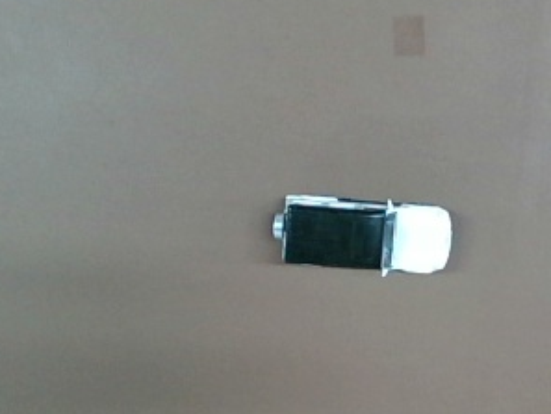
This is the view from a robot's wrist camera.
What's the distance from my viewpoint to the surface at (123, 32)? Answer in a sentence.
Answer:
The camera depth at the surface at (123, 32) is 57.7 cm.
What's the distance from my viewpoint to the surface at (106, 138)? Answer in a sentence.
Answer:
The camera depth at the surface at (106, 138) is 58.5 cm.
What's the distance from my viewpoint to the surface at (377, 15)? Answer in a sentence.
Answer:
The camera depth at the surface at (377, 15) is 54.7 cm.
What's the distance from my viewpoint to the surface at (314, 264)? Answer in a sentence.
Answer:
The camera depth at the surface at (314, 264) is 52.6 cm.
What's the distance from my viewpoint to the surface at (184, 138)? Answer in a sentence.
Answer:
The camera depth at the surface at (184, 138) is 57.7 cm.
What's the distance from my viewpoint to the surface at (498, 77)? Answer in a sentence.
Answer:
The camera depth at the surface at (498, 77) is 53.6 cm.
